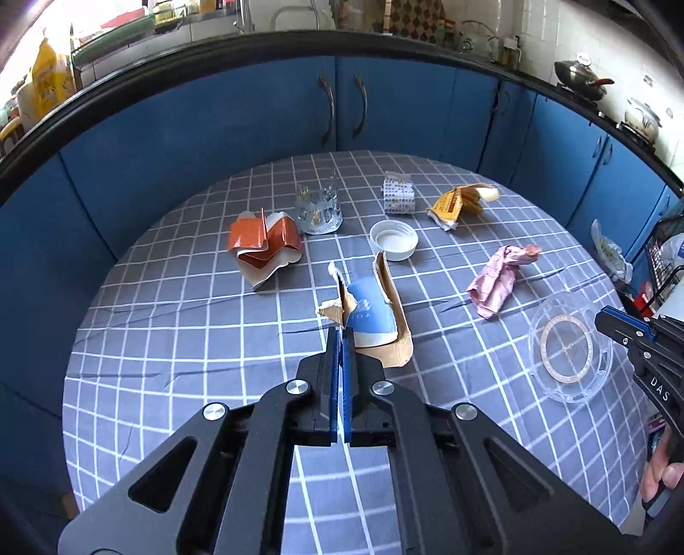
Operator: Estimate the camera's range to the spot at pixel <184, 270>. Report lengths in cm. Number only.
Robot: 20.3
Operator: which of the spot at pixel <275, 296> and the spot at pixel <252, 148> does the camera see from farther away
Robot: spot at pixel <252, 148>
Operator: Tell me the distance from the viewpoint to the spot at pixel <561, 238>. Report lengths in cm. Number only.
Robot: 24.4
